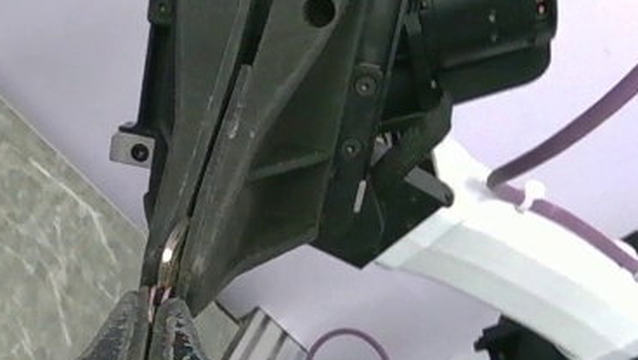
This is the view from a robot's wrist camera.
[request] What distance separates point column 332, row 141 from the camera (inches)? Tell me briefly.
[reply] The z-distance from the camera to point column 332, row 141 is 8.3 in.
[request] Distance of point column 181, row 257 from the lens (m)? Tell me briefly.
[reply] Along the camera's viewing axis, point column 181, row 257 is 0.150 m out.
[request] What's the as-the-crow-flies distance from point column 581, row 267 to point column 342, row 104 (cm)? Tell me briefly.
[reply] From point column 581, row 267 to point column 342, row 104 it is 25.2 cm.
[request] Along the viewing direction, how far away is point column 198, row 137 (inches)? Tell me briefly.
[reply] From the viewpoint of this photo, point column 198, row 137 is 6.5 in away.
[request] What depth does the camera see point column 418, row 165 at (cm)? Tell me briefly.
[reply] Point column 418, row 165 lies at roughly 35.5 cm from the camera.
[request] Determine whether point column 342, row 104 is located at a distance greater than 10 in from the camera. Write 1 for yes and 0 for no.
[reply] 0
